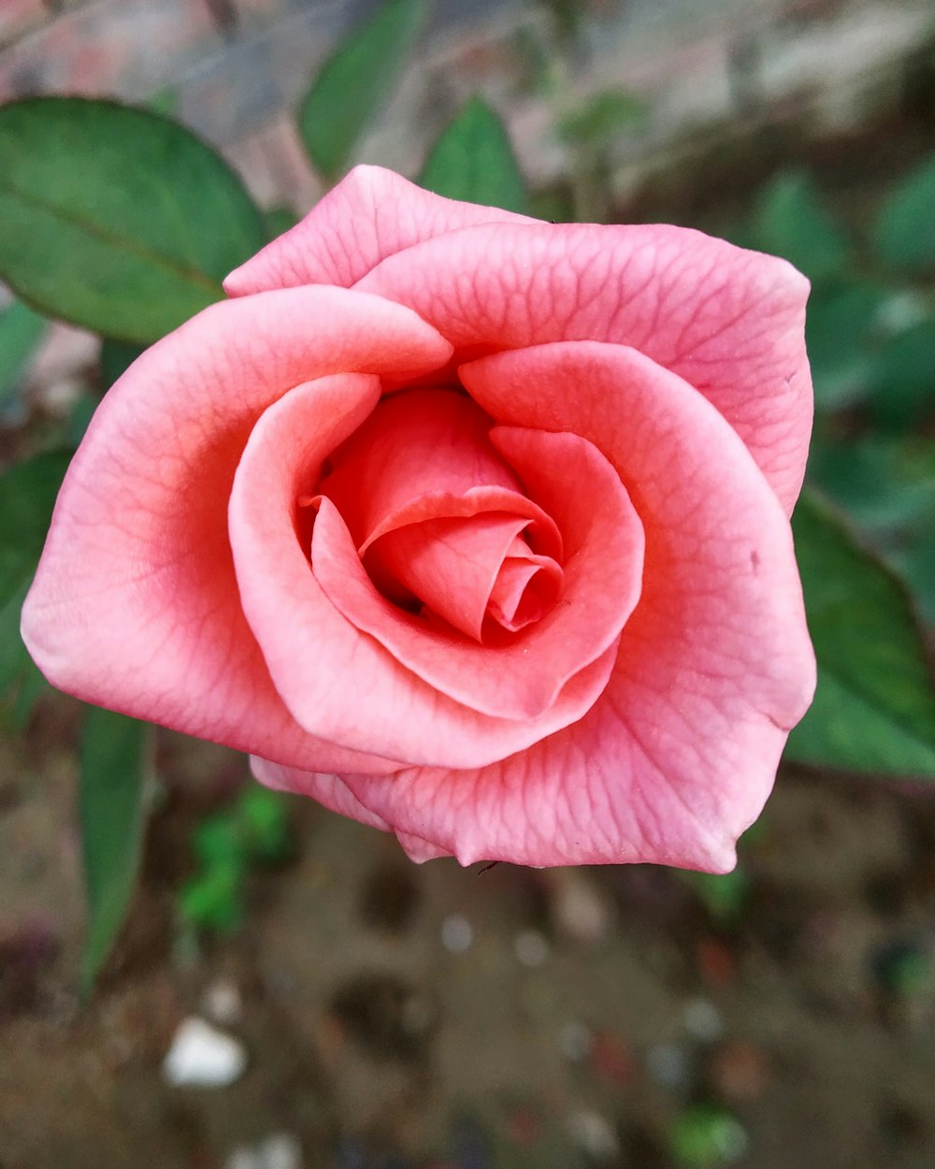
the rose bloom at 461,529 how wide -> 7.7 centimetres.
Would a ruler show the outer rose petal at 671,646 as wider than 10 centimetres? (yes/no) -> No.
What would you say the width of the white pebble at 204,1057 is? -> 2.1 centimetres.
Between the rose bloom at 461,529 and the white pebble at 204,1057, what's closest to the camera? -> The rose bloom.
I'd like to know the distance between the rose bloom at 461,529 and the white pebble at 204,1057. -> 30.8 centimetres.
